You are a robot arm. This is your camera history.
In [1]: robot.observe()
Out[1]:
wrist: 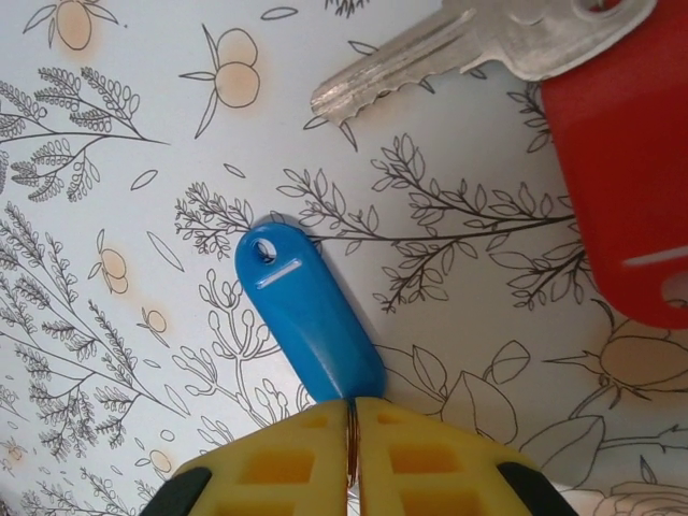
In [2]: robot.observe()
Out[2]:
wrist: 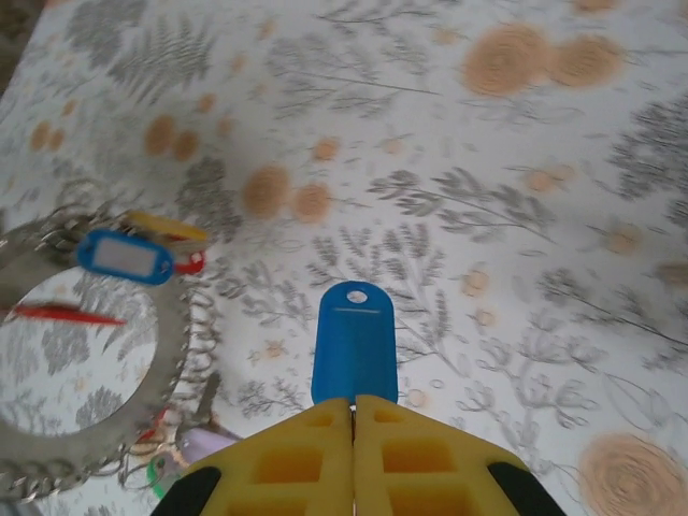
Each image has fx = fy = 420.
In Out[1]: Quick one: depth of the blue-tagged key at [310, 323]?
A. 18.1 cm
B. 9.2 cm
B. 9.2 cm

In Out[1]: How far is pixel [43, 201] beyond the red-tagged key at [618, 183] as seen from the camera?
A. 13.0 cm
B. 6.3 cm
B. 6.3 cm

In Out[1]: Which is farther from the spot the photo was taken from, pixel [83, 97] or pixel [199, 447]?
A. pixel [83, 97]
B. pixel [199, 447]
B. pixel [199, 447]

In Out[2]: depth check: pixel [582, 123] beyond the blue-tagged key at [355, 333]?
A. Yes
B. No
A. Yes

